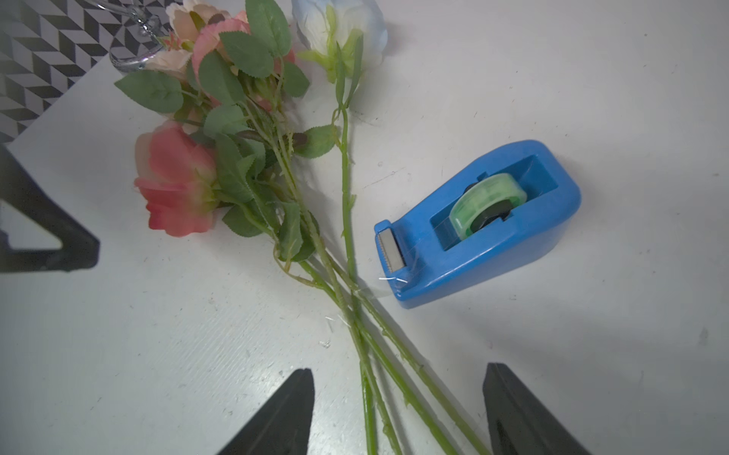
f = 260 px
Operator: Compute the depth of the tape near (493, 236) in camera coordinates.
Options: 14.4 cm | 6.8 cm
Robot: 14.4 cm
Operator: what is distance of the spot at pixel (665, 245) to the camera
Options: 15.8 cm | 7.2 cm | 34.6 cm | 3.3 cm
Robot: 15.8 cm
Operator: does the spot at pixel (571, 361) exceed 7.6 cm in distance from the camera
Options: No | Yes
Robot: Yes
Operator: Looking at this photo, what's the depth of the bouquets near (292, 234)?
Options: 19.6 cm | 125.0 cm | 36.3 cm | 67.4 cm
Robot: 19.6 cm
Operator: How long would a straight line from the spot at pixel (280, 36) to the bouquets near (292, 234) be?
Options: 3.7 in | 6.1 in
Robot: 6.1 in
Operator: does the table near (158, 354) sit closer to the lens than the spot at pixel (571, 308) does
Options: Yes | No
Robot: No
